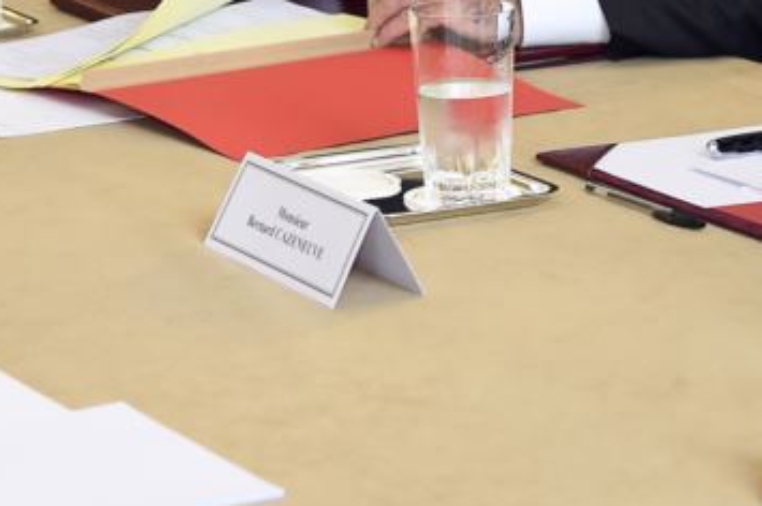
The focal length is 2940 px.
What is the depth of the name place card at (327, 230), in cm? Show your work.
Edges: (222, 197), (422, 292)
Real span: about 13.7 cm
Span in pixels = sqrt((422 - 222)^2 + (292 - 197)^2) = 221 px
Distance = focal length * real span / span in pixels = 2940 * 13.7 / 221 = 182.3 cm
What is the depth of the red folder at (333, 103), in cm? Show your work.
Edges: (95, 93), (572, 106)
Real span: about 36.7 cm
Span in pixels = sqrt((572 - 95)^2 + (106 - 93)^2) = 477 px
Distance = focal length * real span / span in pixels = 2940 * 36.7 / 477 = 226.2 cm
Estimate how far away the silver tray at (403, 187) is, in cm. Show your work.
Edges: (276, 162), (556, 191)
Real span: about 19.4 cm
Span in pixels = sqrt((556 - 276)^2 + (191 - 162)^2) = 281 px
Distance = focal length * real span / span in pixels = 2940 * 19.4 / 281 = 203.0 cm
